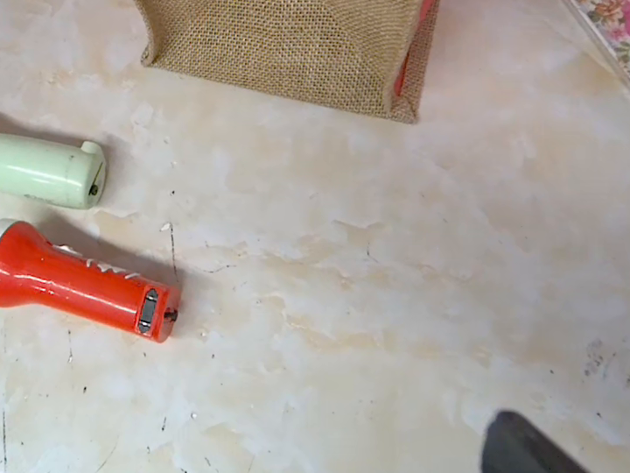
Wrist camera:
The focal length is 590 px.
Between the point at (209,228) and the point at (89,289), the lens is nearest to the point at (89,289).
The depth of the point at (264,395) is 343 millimeters.
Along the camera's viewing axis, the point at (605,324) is 356 millimeters out.
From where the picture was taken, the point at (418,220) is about 369 millimeters away.
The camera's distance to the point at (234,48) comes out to 365 millimeters.
